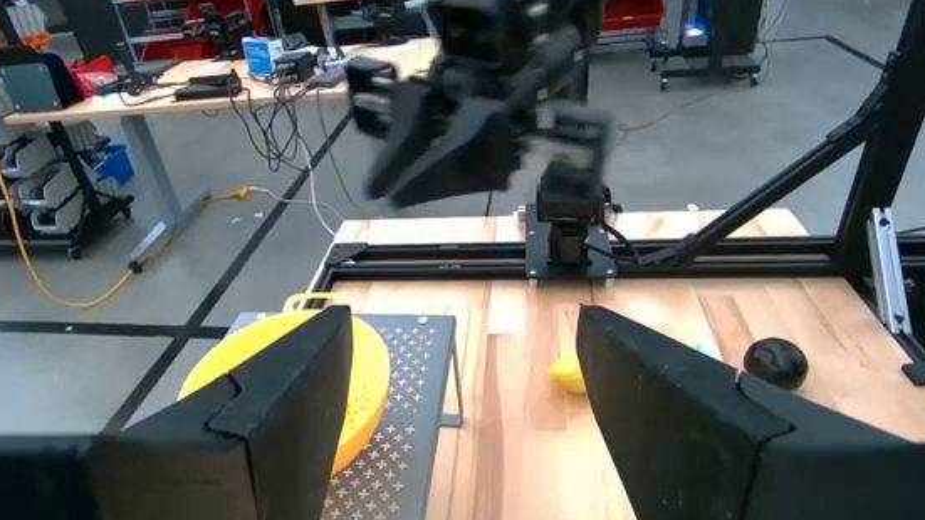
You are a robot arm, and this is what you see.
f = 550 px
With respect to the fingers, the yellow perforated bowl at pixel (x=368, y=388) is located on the left.
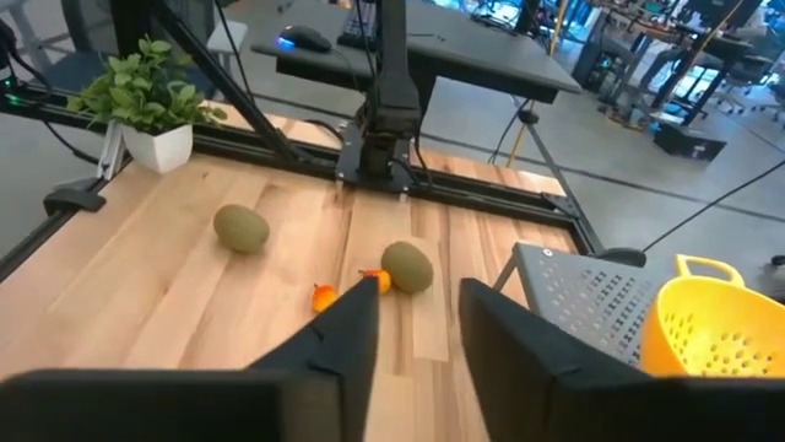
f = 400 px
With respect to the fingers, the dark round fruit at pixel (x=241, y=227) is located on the left.
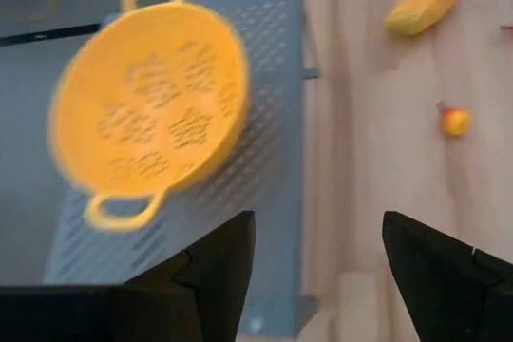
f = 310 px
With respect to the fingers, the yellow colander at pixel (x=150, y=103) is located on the left.
